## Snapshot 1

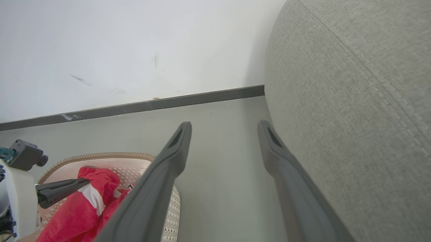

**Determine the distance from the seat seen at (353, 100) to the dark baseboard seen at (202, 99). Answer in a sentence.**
The seat seen at (353, 100) and the dark baseboard seen at (202, 99) are 47.4 cm apart.

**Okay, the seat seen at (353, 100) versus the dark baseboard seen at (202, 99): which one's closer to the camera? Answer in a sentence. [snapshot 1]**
Of the seat seen at (353, 100) and the dark baseboard seen at (202, 99), the lower depth value goes to the seat.

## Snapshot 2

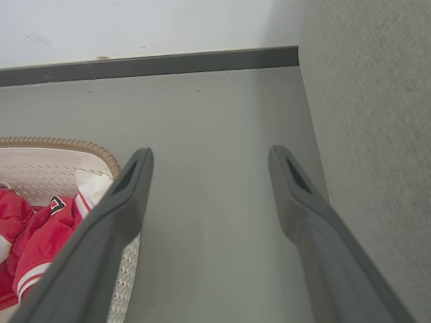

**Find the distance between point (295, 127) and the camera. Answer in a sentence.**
Point (295, 127) has a depth from the camera of 49.8 cm.

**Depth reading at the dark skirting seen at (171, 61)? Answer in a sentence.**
Looking through the camera, the dark skirting seen at (171, 61) is about 54.7 cm away.

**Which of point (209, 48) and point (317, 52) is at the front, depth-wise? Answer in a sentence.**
Point (209, 48) and point (317, 52) differ in depth, and the closer of them is point (317, 52).

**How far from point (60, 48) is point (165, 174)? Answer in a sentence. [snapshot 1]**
Measured in 3D, the distance from point (165, 174) to point (60, 48) is 55.4 cm.

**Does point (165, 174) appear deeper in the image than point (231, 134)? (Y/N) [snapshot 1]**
N

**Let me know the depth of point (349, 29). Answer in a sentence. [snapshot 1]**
The distance between the lens and point (349, 29) is 14.5 cm.

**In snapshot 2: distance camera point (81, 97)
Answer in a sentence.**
Point (81, 97) sits 56.8 cm from the camera.

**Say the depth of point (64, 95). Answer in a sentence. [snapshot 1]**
Along the camera's viewing axis, point (64, 95) is 55.3 cm out.

